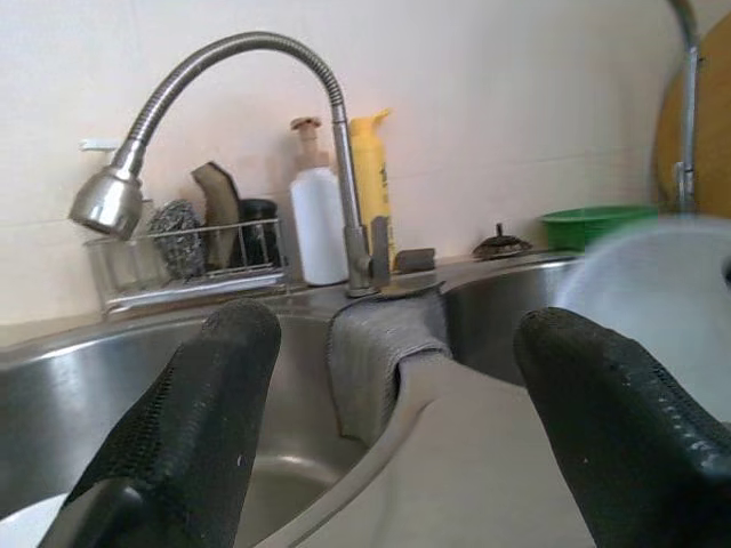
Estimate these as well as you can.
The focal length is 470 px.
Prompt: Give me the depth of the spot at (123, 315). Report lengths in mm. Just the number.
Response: 495

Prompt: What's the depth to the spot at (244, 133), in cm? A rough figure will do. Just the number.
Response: 57

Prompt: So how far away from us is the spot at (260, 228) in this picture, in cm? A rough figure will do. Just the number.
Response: 52

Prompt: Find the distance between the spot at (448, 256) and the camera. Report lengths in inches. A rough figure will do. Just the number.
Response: 25

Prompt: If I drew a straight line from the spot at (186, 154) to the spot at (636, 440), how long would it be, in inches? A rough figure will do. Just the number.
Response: 23

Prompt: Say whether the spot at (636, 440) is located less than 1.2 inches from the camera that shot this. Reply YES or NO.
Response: NO.

